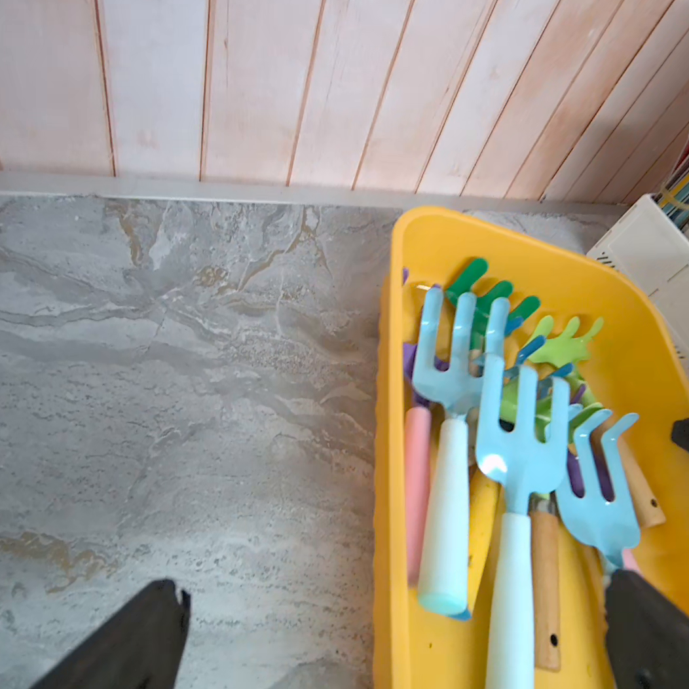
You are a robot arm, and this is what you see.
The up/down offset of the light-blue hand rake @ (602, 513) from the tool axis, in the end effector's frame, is 14cm down.
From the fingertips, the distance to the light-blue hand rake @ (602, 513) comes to 24cm.
